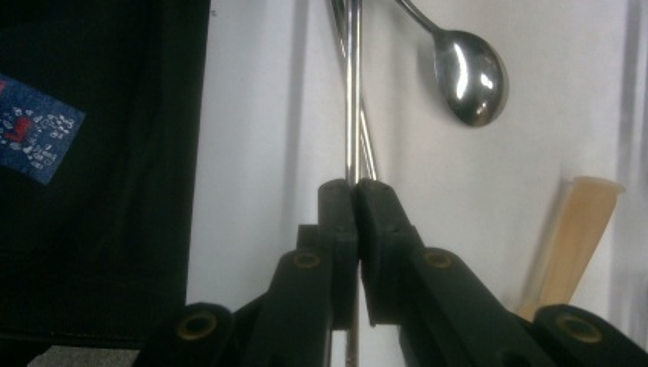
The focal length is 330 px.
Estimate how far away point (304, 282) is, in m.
0.064
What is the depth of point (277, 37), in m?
0.165
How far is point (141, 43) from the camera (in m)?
0.206
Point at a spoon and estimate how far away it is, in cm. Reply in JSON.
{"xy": [468, 64], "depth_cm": 16.2}
